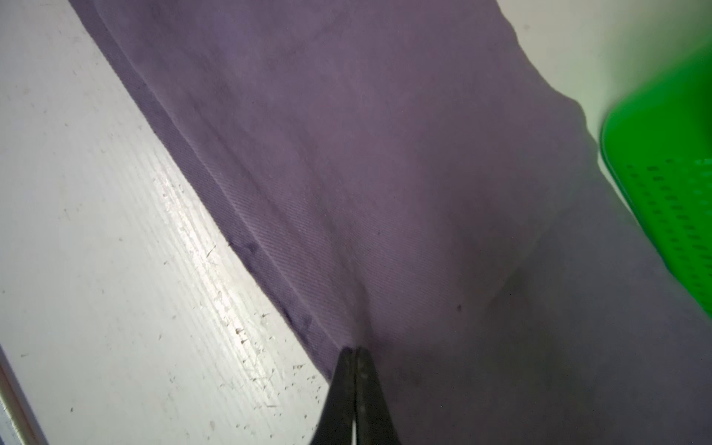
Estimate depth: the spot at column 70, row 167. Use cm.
14.5 cm
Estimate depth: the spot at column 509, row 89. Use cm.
18.3 cm
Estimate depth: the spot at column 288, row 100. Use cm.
13.9 cm
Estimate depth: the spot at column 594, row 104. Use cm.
19.2 cm
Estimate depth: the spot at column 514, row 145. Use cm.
17.8 cm
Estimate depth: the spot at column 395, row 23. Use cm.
15.7 cm
